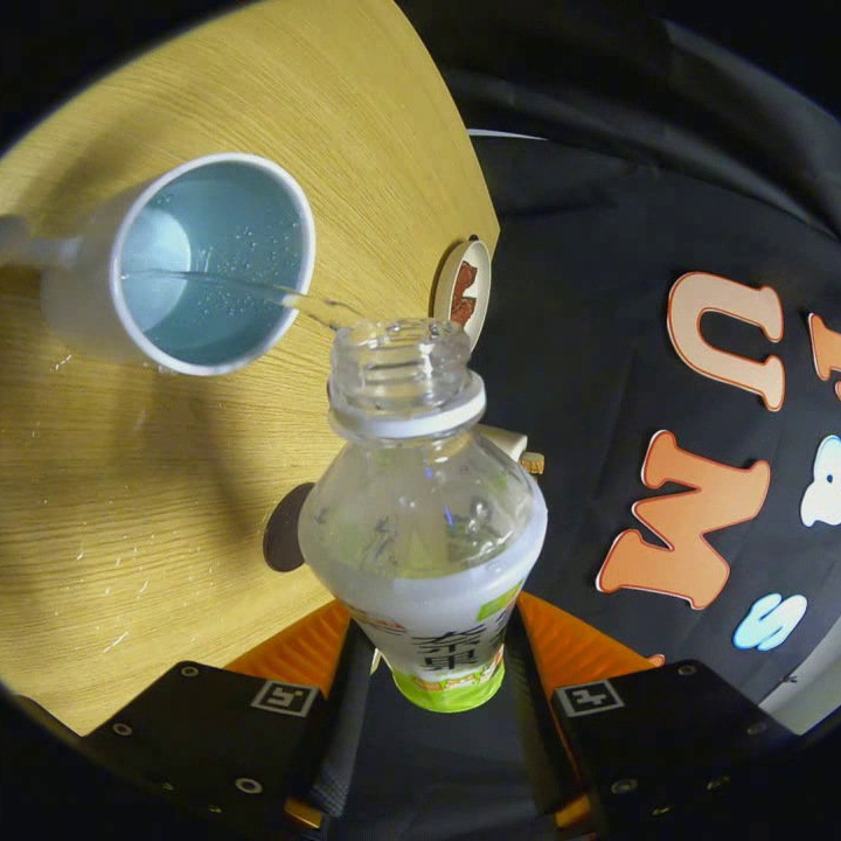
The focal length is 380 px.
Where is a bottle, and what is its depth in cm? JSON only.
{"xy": [424, 509], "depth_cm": 8.2}
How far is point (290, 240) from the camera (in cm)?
12.7
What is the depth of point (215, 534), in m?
0.251
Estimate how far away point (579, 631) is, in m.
0.105
